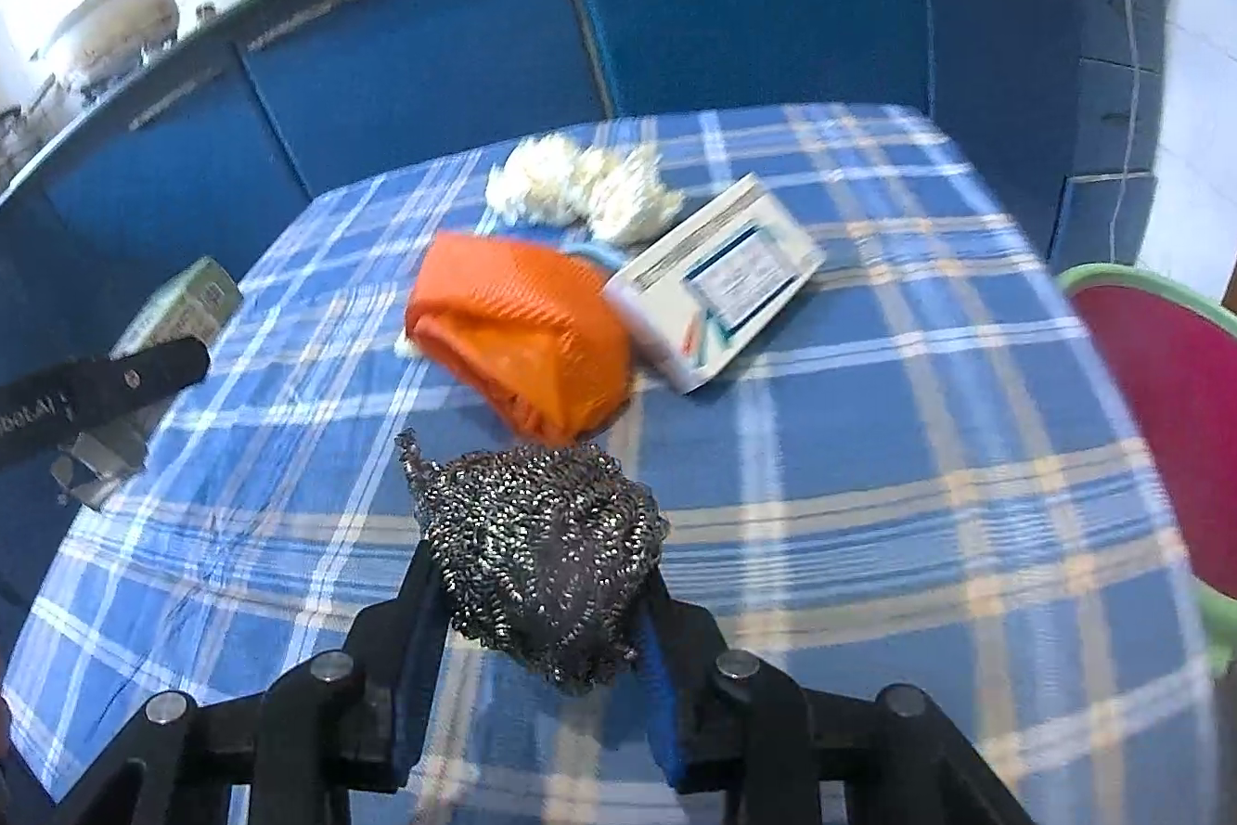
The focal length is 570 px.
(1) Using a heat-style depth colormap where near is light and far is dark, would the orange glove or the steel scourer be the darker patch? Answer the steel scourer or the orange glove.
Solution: the orange glove
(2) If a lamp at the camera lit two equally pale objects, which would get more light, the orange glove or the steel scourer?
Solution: the steel scourer
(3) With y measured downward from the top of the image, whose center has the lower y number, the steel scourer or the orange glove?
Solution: the orange glove
